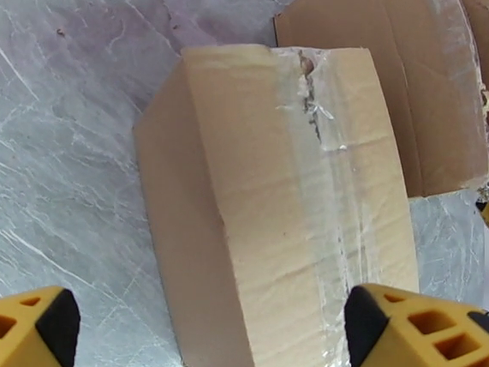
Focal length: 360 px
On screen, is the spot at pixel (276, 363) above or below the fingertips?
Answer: Below
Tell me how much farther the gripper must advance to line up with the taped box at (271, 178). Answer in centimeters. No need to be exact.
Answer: 8 centimeters
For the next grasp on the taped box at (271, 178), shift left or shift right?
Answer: Right
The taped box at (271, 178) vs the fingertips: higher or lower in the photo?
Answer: Higher
